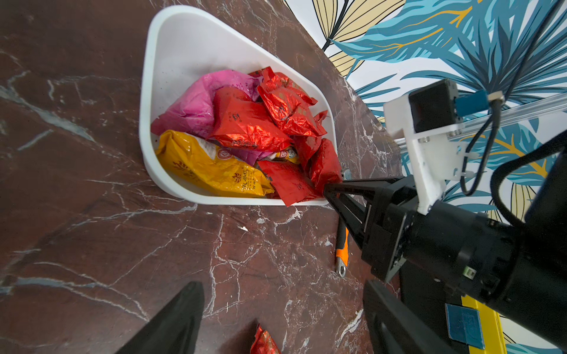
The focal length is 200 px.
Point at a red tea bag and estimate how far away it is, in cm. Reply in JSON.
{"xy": [245, 128], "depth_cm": 17.7}
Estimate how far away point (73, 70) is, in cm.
16.1
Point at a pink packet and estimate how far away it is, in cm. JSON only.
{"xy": [190, 116], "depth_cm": 16.6}
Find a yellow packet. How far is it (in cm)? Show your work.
Location: (199, 161)
Endpoints: (159, 143), (267, 193)
Apparent size = √((267 - 159)² + (193 - 143)²) = 119 px
Actual size ≈ 9.9 cm
Distance = focal length × actual size / apparent size = 200 × 9.9 / 119 = 16.6 cm
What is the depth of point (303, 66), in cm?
39.7
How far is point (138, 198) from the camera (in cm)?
17.7
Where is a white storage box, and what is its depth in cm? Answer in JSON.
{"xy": [193, 46], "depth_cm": 19.6}
